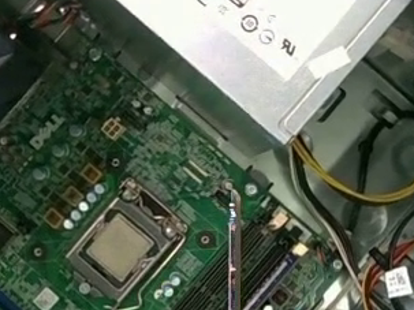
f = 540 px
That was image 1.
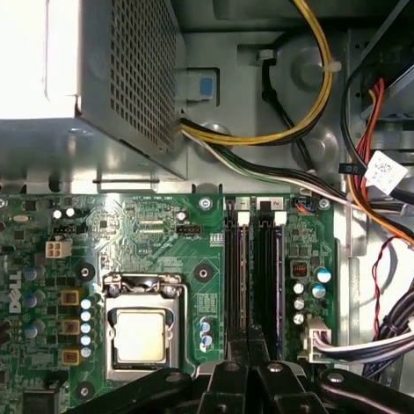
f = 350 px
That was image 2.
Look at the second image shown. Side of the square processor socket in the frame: left.
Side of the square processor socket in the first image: left.
